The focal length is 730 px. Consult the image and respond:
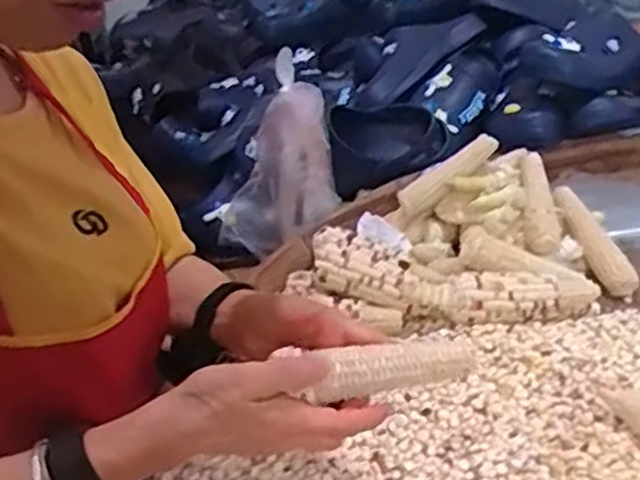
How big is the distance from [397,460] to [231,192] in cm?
51.4

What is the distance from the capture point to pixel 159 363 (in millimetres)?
638

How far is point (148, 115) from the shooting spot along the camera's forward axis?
5.203 feet

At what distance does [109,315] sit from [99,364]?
65mm

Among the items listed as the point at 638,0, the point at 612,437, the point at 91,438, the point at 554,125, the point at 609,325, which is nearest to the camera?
the point at 91,438

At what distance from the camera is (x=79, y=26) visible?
476mm

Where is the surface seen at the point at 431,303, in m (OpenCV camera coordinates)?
(0.118, 0.067, 0.766)

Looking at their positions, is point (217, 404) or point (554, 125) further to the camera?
point (554, 125)

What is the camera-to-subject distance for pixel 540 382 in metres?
0.67

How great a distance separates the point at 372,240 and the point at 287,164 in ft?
0.52

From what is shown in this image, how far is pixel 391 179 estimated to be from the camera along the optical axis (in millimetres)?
1008

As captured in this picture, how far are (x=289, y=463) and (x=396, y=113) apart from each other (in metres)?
0.61

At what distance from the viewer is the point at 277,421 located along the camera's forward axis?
1.494 ft

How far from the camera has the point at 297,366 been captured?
466mm

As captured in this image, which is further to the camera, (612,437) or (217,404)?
(612,437)

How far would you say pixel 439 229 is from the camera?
0.88 m

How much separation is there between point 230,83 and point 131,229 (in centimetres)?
84.9

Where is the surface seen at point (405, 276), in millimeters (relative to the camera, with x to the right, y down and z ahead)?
(93, 40, 794)

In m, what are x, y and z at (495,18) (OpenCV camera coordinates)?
(0.307, -0.388, 1.269)

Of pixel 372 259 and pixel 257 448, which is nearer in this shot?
pixel 257 448

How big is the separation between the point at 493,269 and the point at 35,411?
469mm

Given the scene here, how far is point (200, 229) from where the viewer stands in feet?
3.54

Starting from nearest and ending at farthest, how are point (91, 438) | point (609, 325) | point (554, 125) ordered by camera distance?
1. point (91, 438)
2. point (609, 325)
3. point (554, 125)
